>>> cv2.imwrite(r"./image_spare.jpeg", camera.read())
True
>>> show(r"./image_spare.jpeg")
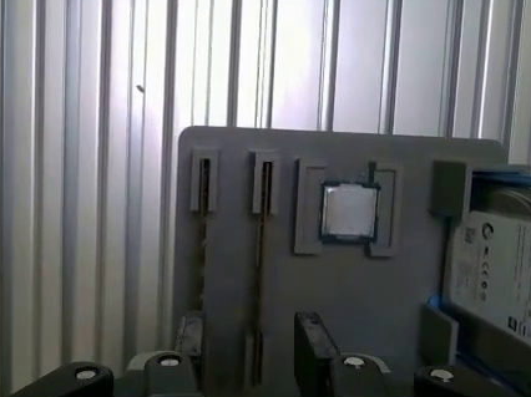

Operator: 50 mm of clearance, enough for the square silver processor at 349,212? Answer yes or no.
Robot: Yes.
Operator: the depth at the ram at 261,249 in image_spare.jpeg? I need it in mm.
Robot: 304 mm.
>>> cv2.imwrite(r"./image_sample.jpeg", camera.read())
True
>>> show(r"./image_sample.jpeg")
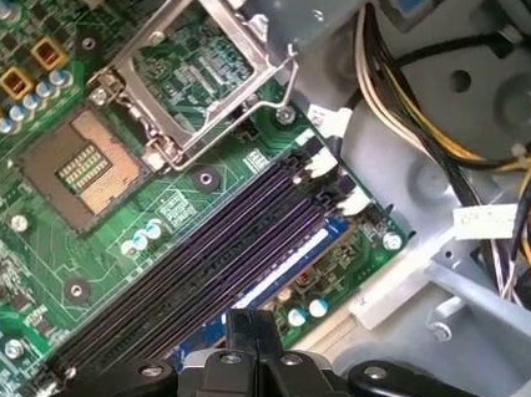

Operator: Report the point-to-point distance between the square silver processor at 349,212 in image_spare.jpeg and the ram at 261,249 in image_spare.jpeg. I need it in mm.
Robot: 58 mm.
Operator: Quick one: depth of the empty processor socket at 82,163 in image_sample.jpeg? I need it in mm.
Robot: 210 mm.
